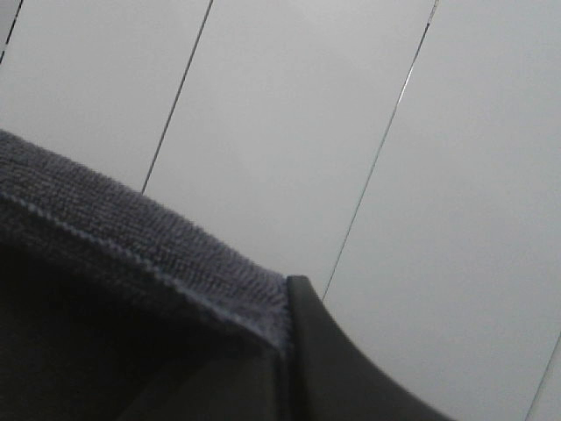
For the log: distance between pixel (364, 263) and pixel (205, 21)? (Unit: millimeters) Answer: Looks like 534 mm.
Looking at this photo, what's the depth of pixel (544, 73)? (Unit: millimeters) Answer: Its depth is about 754 mm.
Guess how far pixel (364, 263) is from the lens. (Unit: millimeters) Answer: Close to 794 mm.
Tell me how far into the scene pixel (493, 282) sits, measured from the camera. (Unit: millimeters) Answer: Looks like 766 mm.
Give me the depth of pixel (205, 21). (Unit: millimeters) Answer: About 821 mm from the camera.
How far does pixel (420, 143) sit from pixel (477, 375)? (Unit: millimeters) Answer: Looks like 409 mm.
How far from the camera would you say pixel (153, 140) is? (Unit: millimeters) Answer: Close to 840 mm.
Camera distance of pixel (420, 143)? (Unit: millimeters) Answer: 779 mm from the camera.
